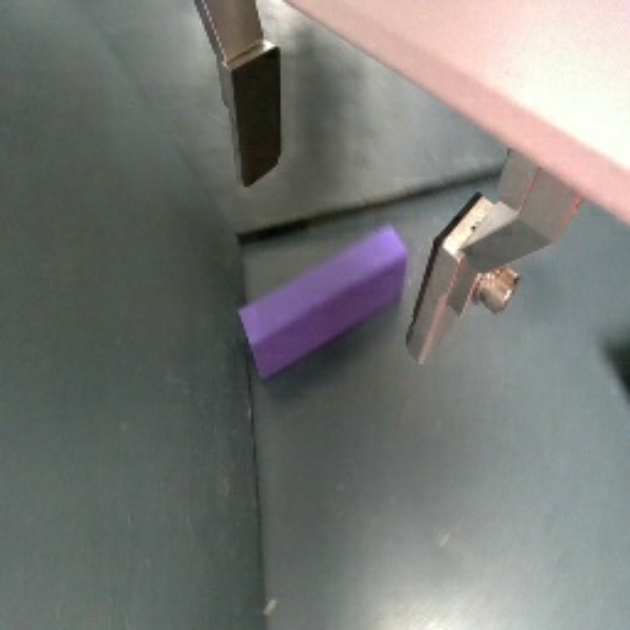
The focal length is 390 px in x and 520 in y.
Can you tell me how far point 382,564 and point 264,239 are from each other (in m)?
0.178

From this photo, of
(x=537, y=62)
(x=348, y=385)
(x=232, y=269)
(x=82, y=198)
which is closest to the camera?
(x=537, y=62)

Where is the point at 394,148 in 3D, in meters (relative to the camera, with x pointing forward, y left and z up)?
(0.276, -0.063, 0.091)

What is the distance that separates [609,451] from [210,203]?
0.259m

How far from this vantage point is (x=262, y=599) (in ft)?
0.579

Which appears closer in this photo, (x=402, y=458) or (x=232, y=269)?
(x=402, y=458)

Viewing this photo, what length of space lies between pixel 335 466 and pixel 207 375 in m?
0.077

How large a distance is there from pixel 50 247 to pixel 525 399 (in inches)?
9.58

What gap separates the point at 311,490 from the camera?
19.9cm

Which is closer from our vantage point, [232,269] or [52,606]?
[52,606]

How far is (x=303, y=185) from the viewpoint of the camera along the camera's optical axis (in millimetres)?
274

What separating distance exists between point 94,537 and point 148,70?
0.736 ft

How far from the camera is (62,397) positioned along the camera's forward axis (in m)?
0.144

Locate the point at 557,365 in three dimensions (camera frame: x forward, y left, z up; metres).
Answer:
(0.220, -0.144, -0.021)

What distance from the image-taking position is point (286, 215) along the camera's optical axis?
0.905ft

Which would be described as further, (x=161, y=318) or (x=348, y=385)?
(x=348, y=385)

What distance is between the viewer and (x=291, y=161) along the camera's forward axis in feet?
0.891

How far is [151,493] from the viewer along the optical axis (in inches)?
6.09

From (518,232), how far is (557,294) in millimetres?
177

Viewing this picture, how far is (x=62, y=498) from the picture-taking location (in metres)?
0.131

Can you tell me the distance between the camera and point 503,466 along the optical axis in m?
0.197

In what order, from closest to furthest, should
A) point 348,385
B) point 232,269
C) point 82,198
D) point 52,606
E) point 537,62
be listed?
point 537,62 → point 52,606 → point 82,198 → point 348,385 → point 232,269

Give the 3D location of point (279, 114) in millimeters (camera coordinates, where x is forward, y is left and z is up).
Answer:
(180, 13, 71)
